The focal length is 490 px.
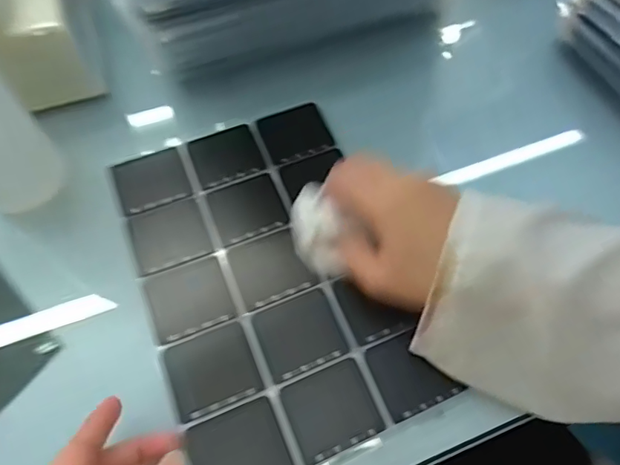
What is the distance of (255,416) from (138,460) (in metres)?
0.07

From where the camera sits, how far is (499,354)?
28.7 cm

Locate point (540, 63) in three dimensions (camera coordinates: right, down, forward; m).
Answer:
(0.275, -0.202, 0.571)

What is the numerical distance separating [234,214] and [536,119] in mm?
425

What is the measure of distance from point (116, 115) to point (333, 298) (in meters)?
0.26

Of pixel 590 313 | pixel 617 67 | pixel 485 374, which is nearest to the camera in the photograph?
pixel 590 313

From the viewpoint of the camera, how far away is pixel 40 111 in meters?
0.40

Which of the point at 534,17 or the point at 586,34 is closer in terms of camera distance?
the point at 586,34

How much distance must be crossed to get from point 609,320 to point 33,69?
0.42m

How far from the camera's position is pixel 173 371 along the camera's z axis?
1.057 feet

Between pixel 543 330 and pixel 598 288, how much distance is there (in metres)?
0.04

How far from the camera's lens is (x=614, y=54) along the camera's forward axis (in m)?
0.39

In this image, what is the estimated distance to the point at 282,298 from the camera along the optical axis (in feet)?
1.13

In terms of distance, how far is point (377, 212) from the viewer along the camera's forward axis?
11.72 inches

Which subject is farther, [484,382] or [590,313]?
[484,382]

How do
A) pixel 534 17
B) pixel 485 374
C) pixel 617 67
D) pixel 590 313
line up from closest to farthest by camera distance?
pixel 590 313
pixel 485 374
pixel 617 67
pixel 534 17

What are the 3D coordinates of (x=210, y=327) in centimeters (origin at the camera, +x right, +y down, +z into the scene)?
(-6.5, 6.4, 33.6)

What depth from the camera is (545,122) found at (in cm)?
61.5

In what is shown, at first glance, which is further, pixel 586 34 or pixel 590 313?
pixel 586 34

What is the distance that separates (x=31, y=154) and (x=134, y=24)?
0.12m

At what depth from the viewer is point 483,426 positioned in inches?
11.75

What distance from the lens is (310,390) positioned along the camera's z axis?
0.31 metres

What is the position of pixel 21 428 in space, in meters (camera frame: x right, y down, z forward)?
(-0.170, 0.117, 0.308)
